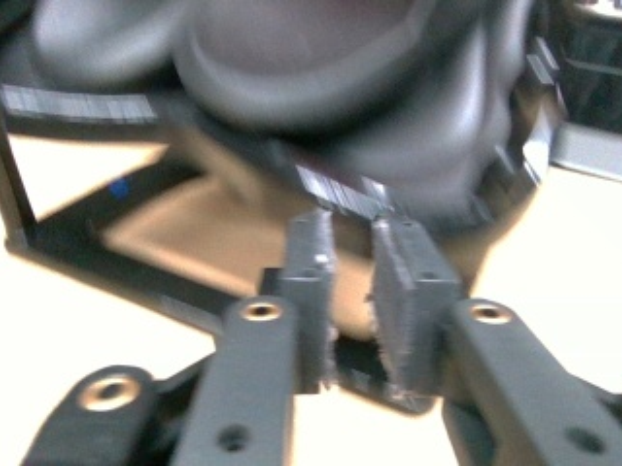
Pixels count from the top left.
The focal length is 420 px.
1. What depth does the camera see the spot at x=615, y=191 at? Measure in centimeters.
Around 41.9 cm.
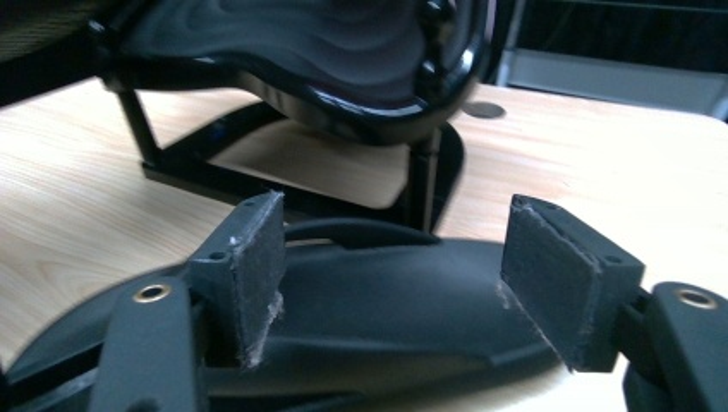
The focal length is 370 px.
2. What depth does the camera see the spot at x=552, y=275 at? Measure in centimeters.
Around 8.3 cm.
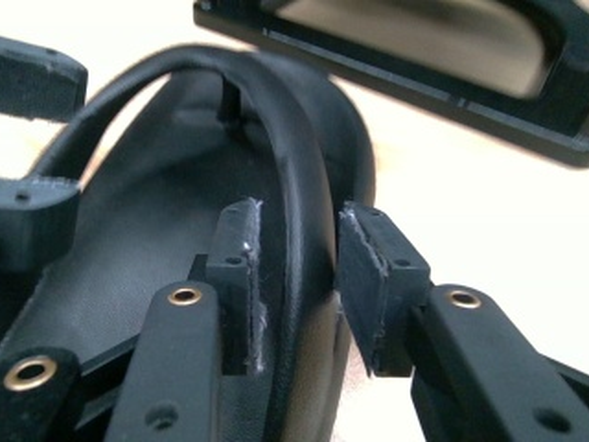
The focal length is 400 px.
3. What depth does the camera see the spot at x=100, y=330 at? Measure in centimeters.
Around 12.5 cm.
